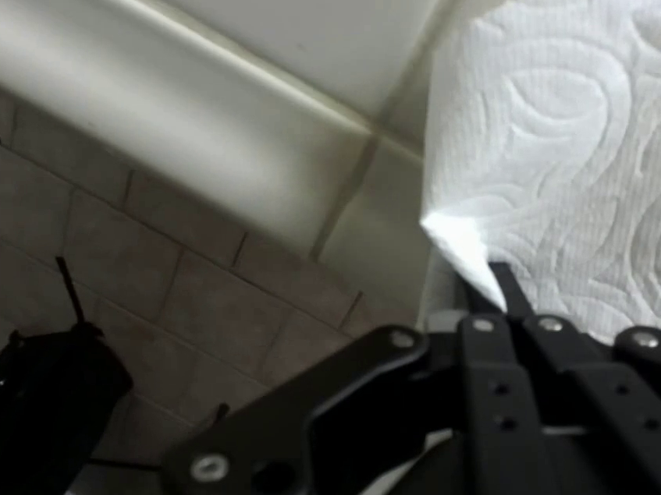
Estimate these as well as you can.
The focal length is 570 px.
Operator: How far does the camera sit from the spot at x=249, y=308?
Options: 1.49 m | 3.74 m | 5.92 m | 2.36 m
Robot: 1.49 m
Operator: Identify whichever of the loose embossed paper towel sheet at x=641, y=146 and the spot at x=354, y=234 lies farther from the camera.
Options: the spot at x=354, y=234 | the loose embossed paper towel sheet at x=641, y=146
Robot: the spot at x=354, y=234
Operator: Let me know the depth of the spot at x=264, y=366.
Options: 0.91 m | 1.57 m
Robot: 1.57 m
Operator: Please report the distance between the lens and the spot at x=161, y=318.
Options: 0.59 m | 1.61 m | 0.98 m | 2.66 m
Robot: 1.61 m
Operator: Between the spot at x=143, y=358 and the spot at x=161, y=318, what's the distance?
Options: 0.19 m | 0.09 m
Robot: 0.19 m
Operator: camera to the spot at x=143, y=358 distance pls
Options: 0.53 m | 1.16 m | 0.78 m | 1.72 m
Robot: 1.72 m
